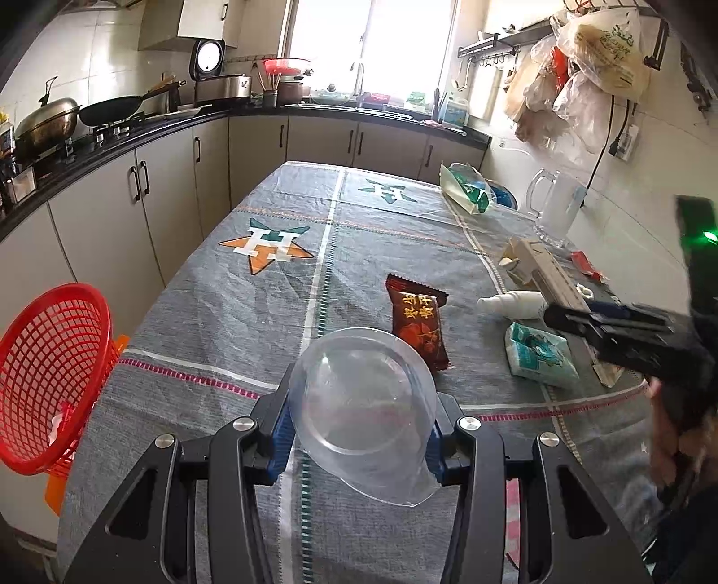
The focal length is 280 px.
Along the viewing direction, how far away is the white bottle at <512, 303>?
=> 9.6 inches or so.
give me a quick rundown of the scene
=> It's a kitchen with a cloth-covered table in the middle and counters with cookware along the left and back. Several small items and a clear jug sit on the table, with a red basket off to the left. Plastic bags hang on the right wall, and part of another black device shows at the right edge.
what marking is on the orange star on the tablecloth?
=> It has a white letter H on it.
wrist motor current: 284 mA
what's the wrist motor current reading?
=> The wrist motor current is 284 mA.
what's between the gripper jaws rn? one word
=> Container
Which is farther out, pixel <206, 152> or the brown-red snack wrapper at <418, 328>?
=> My answer is pixel <206, 152>.
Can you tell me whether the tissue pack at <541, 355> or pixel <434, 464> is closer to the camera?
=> It's pixel <434, 464>.
